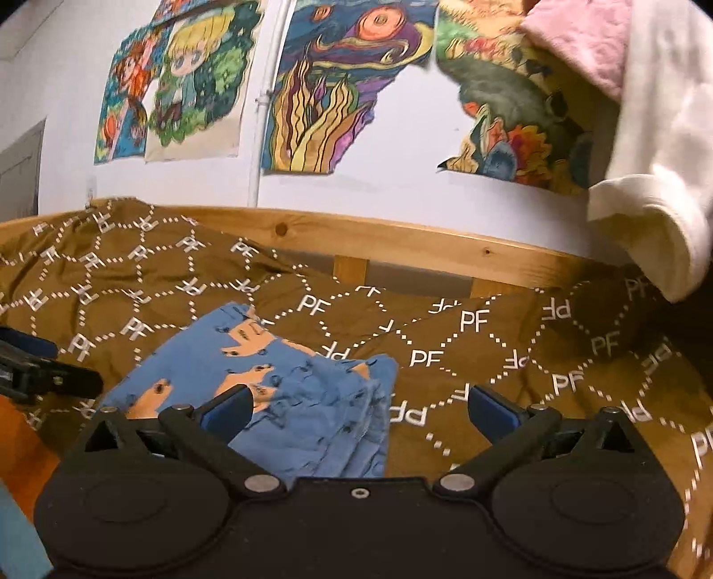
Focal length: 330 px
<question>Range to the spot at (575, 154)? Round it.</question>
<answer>In camera coordinates, the spot at (575, 154) has a depth of 40 centimetres.</answer>
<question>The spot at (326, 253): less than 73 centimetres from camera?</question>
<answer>yes</answer>
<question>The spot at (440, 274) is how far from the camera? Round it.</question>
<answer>The camera is separated from the spot at (440, 274) by 44 centimetres.</answer>
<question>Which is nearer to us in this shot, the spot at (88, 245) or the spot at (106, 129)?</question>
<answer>Between the spot at (106, 129) and the spot at (88, 245), the nearer to the camera turns out to be the spot at (88, 245).</answer>
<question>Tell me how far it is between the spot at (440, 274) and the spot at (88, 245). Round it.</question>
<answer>The spot at (440, 274) and the spot at (88, 245) sit about 50 centimetres from each other.</answer>
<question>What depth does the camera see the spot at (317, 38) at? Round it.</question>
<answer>The spot at (317, 38) lies at roughly 43 centimetres from the camera.</answer>
